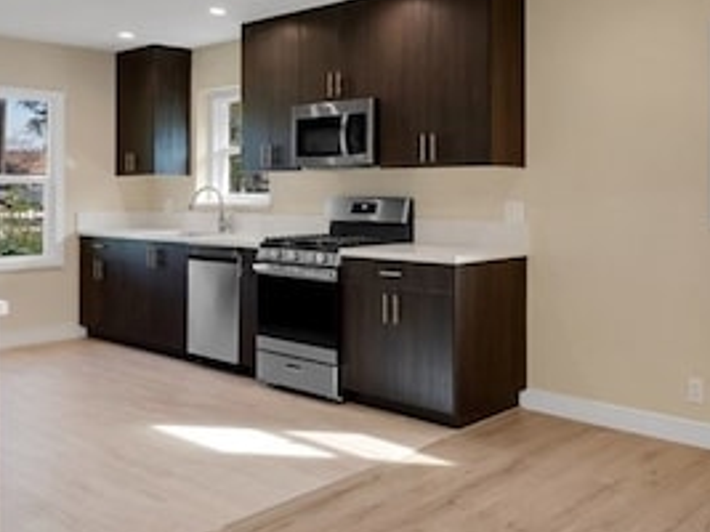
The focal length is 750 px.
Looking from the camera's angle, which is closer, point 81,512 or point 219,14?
point 81,512

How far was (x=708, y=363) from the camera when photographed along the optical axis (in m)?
3.57

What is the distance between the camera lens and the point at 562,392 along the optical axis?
13.9ft

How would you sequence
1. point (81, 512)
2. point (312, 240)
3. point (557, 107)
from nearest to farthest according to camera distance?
1. point (81, 512)
2. point (557, 107)
3. point (312, 240)

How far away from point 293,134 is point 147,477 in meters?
2.50

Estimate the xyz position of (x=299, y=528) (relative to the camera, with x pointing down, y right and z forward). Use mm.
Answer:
(969, -178, 3038)

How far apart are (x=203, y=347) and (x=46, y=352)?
1.46 m

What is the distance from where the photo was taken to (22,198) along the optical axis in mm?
6773

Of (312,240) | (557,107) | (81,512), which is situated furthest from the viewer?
(312,240)

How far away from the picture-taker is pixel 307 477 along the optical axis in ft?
11.6

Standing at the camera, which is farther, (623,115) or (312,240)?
(312,240)

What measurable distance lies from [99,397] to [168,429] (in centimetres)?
90

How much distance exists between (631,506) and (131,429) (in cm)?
262

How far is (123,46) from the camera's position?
682 centimetres

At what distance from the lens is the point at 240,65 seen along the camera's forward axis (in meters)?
6.04

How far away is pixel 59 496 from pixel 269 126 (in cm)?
286

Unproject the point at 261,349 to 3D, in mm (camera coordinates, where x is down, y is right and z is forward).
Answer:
(515, -554, 5125)

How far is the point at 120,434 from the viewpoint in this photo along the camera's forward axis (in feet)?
14.0

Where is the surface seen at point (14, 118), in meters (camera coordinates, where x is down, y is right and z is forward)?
(-1.26, -2.73, 6.68)

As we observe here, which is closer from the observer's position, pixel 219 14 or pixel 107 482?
pixel 107 482

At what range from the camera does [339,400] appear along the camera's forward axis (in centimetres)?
467

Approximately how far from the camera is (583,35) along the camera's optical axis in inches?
155

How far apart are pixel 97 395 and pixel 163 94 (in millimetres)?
2783
